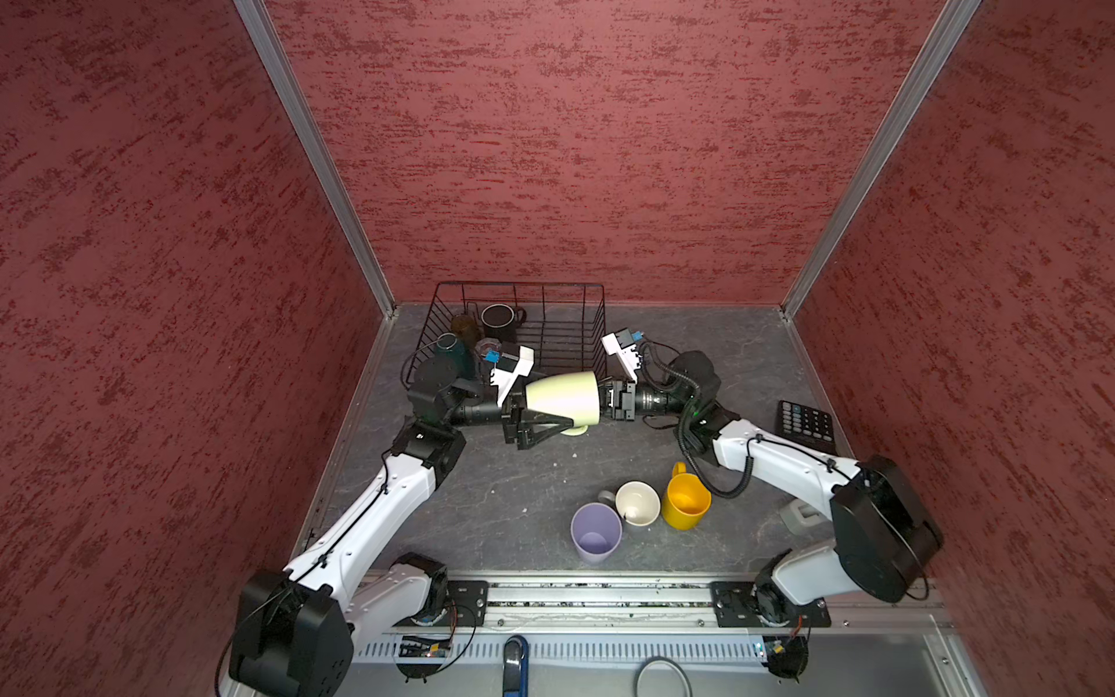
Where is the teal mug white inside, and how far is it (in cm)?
(448, 347), 95.7 cm
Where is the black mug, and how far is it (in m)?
(500, 320), 1.043 m
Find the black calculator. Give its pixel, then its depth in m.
(813, 426), 0.973 m
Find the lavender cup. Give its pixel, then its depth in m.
(596, 531), 0.831 m
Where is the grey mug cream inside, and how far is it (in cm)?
(639, 502), 85.9 cm
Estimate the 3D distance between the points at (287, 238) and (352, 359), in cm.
35.3
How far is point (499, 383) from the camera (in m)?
0.612
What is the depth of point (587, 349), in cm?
113.3
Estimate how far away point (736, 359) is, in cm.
112.8
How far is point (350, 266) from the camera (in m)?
1.074
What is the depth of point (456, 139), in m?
0.893
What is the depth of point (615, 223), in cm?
105.4
